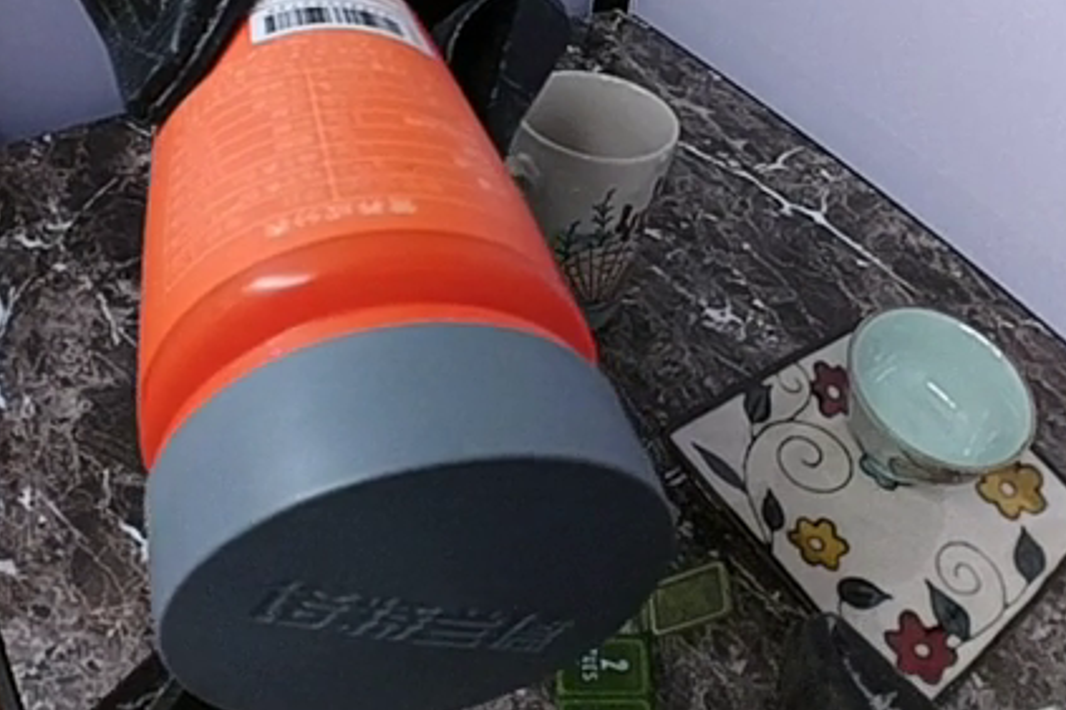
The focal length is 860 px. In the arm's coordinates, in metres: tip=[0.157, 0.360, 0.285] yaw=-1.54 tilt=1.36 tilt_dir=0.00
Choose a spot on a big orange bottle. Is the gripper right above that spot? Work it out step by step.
Big orange bottle: at (409, 509)
Going straight down, the gripper lands at: (513, 666)
Error right in the picture ≈ -0.014 m
Error up in the picture ≈ -0.004 m
Picture right, in the arm's axes = (cos(yaw), sin(yaw)) = (cos(-1.54), sin(-1.54)) = (0.031, -1.000)
Picture up, in the arm's axes = (-sin(yaw), cos(yaw)) = (1.000, 0.031)
Move = error right × picture right + error up × picture up = -0.014 × (0.031, -1.000) + (-0.004) × (1.000, 0.031) = (-0.004, 0.014) m
Target = tip + move = (0.157, 0.360) + (-0.004, 0.014) = (0.153, 0.374) m
Length of the move = √((-0.004)² + 0.014²) = 0.015 m
Lined up (within 0.02 m)? 0.015 < 0.02, so yes
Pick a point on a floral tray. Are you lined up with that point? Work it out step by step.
Floral tray: at (928, 567)
Going straight down, the gripper lands at: (513, 666)
Error right in the picture ≈ 0.262 m
Error up in the picture ≈ 0.164 m
Picture right, in the arm's axes = (cos(yaw), sin(yaw)) = (cos(-1.54), sin(-1.54)) = (0.031, -1.000)
Picture up, in the arm's axes = (-sin(yaw), cos(yaw)) = (1.000, 0.031)
Move = error right × picture right + error up × picture up = 0.262 × (0.031, -1.000) + 0.164 × (1.000, 0.031) = (0.172, -0.257) m
Target = tip + move = (0.157, 0.360) + (0.172, -0.257) = (0.329, 0.103) m
Length of the move = √(0.172² + (-0.257)²) = 0.309 m
Lined up (within 0.02 m)? 0.309 ≥ 0.02, so no
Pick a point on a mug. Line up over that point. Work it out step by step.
Mug: at (560, 162)
Going straight down, the gripper lands at: (513, 666)
Error right in the picture ≈ 0.044 m
Error up in the picture ≈ 0.323 m
Picture right, in the arm's axes = (cos(yaw), sin(yaw)) = (cos(-1.54), sin(-1.54)) = (0.031, -1.000)
Picture up, in the arm's axes = (-sin(yaw), cos(yaw)) = (1.000, 0.031)
Move = error right × picture right + error up × picture up = 0.044 × (0.031, -1.000) + 0.323 × (1.000, 0.031) = (0.324, -0.034) m
Target = tip + move = (0.157, 0.360) + (0.324, -0.034) = (0.481, 0.326) m
Length of the move = √(0.324² + (-0.034)²) = 0.326 m
Lined up before moving (within 0.02 m)? 0.326 ≥ 0.02, so no
